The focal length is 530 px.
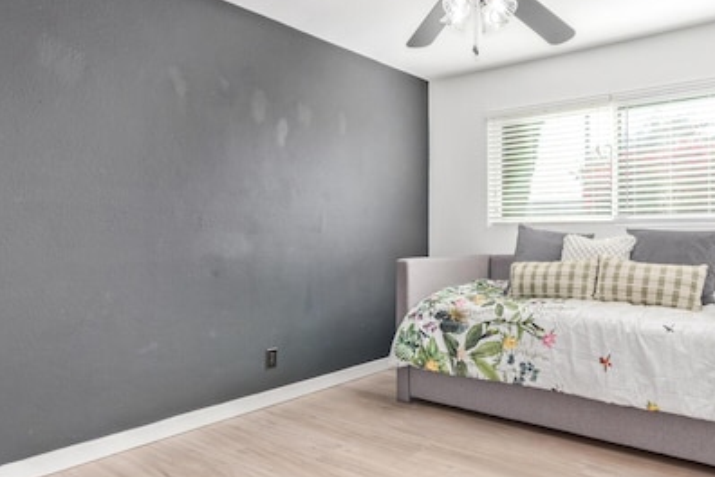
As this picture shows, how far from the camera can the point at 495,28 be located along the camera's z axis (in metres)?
2.19

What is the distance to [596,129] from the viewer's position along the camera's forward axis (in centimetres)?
342

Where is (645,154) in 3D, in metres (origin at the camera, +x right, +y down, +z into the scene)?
(1.83, -0.53, 3.19)

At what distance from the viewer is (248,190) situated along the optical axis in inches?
122

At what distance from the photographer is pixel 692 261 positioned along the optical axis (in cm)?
263

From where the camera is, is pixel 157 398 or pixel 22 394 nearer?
pixel 22 394

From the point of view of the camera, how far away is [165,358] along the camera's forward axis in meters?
2.75

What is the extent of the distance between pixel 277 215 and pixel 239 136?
0.51 metres

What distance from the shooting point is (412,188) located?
4171mm

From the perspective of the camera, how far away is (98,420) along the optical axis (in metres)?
2.52

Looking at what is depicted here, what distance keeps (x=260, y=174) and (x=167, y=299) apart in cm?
87

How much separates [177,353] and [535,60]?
2968mm

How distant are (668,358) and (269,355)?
2123 mm

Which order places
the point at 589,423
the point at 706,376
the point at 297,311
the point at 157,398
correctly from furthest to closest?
the point at 297,311 > the point at 157,398 > the point at 589,423 > the point at 706,376

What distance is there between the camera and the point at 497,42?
334 centimetres

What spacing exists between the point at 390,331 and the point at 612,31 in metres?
2.50

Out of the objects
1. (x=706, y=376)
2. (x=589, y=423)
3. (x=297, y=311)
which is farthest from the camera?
(x=297, y=311)

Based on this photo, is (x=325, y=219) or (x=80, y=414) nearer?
(x=80, y=414)

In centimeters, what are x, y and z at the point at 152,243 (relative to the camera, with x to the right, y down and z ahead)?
(-97, 2, 271)

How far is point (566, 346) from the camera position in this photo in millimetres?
2314

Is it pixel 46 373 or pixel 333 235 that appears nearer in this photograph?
pixel 46 373

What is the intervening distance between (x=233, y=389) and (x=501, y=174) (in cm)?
237

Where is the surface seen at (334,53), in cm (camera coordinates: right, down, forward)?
(-13, -123, 358)
